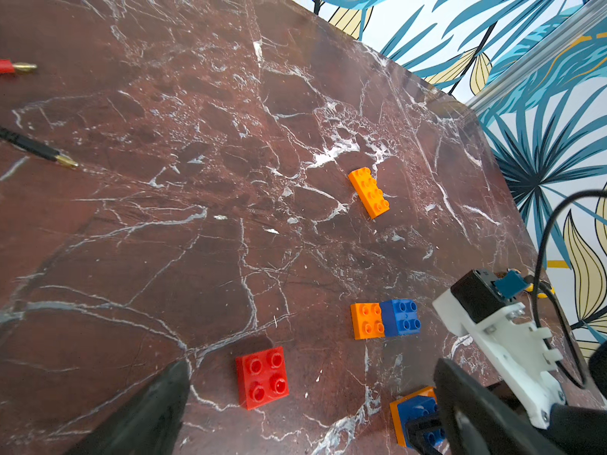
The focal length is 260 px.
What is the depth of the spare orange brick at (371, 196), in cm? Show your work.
Real span ≈ 6.2 cm
Opposite edges: (356, 169), (381, 213)
Span in pixels = sqrt((381 - 356)^2 + (213 - 169)^2) = 51 px
Depth = focal length * real span / span in pixels = 260 * 6.2 / 51 = 31.6 cm
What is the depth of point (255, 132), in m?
0.289
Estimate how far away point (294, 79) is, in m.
0.361
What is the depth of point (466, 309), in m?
0.195
